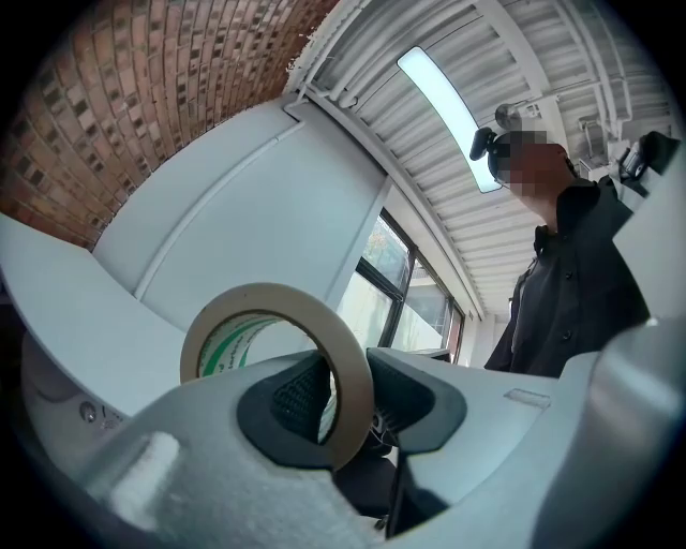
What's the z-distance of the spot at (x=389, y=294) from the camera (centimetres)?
The camera is 178.7cm from the spot at (x=389, y=294).
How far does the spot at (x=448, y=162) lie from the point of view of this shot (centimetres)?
Depth: 133.5cm.
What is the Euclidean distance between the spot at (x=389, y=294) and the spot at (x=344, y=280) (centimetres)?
About 90.5cm, straight-line.
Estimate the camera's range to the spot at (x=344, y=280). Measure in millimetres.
I'd say 1068mm.
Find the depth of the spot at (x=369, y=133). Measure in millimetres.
Looks like 1323mm.
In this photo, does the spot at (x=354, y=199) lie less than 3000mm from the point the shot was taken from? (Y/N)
Y.
